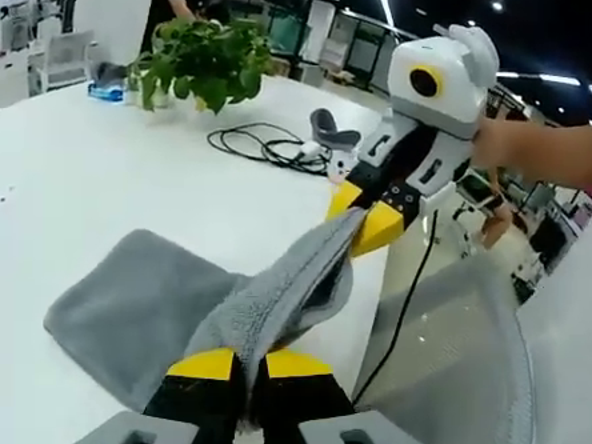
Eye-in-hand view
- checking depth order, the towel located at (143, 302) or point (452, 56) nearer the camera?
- Point (452, 56).
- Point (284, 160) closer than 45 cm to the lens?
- No.
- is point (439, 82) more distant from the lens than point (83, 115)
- No.
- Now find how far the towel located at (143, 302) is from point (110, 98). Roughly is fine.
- ~74 cm.
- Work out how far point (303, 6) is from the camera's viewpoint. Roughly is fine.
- ~150 cm.
